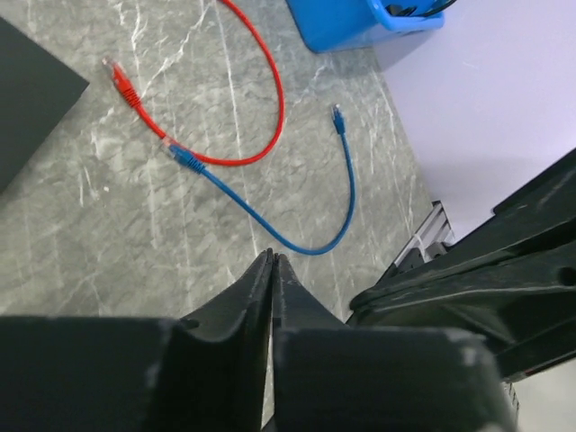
Taking the gripper as zero, is the red plug's sideways error toward the camera's right or left?
left

If x were measured rightward from the left edge, which of the red plug and the image centre would have the higher x, the object or the centre?
the centre

